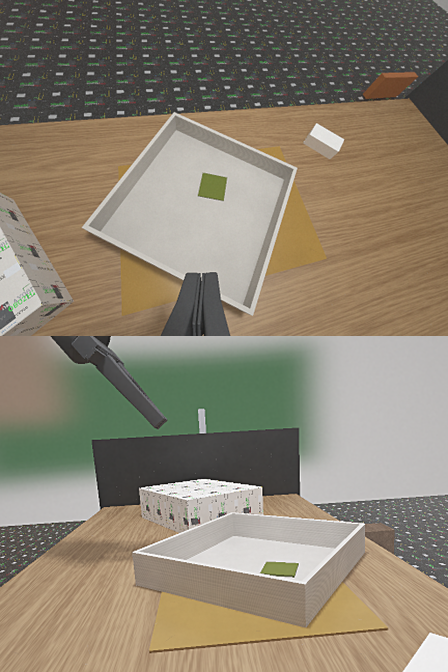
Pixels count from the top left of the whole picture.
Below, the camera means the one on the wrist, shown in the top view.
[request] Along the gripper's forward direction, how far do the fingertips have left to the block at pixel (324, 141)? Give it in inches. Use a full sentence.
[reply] The approach-axis offset between the TCP and the block at pixel (324, 141) is 14 inches.
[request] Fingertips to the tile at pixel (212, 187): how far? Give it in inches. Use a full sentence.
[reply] The tile at pixel (212, 187) is located 11 inches from the end effector's fingertips.
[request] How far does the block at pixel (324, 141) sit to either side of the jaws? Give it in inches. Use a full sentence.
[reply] The horizontal offset in the image from the tool tip to the block at pixel (324, 141) is 10 inches to the right.
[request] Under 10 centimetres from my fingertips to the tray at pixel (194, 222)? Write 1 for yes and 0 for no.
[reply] 0
